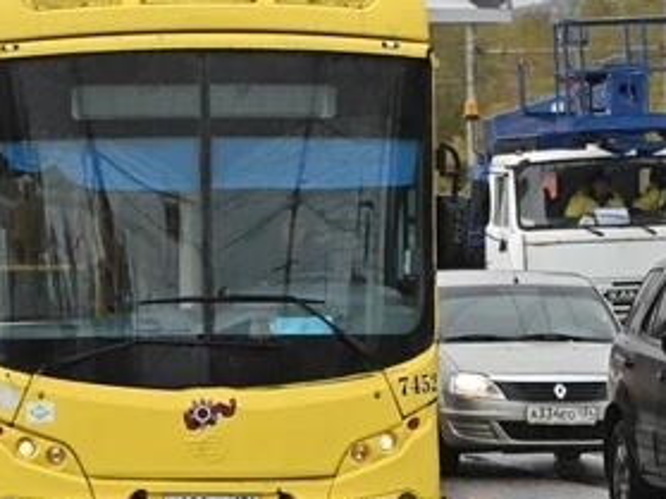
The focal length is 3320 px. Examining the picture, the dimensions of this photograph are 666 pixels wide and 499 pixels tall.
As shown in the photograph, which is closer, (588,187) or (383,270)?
(383,270)

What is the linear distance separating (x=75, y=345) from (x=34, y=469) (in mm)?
637

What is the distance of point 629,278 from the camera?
3471 cm

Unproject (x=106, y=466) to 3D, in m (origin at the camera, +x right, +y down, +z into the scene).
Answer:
(-1.11, 1.06, 16.21)

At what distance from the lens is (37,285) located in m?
16.4

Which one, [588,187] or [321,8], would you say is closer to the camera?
[321,8]

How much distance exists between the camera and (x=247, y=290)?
53.7 feet

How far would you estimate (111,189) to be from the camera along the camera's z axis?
16.4 metres

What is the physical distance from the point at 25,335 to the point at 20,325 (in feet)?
0.18

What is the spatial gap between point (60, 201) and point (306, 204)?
1.22 m

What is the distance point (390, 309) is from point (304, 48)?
139 centimetres

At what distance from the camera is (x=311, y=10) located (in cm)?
1681

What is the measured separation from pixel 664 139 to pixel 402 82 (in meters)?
20.1

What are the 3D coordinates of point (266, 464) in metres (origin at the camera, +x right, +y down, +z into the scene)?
(-0.33, 1.05, 16.29)

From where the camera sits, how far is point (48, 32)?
1666 centimetres

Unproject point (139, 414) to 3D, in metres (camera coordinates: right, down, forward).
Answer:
(-0.94, 0.80, 16.20)

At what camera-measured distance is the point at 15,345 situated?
16353 mm

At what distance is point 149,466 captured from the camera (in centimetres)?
1624

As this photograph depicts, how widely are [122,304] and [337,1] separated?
6.55 ft

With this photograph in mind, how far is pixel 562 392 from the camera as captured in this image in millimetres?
24236

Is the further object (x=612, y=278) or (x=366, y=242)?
(x=612, y=278)
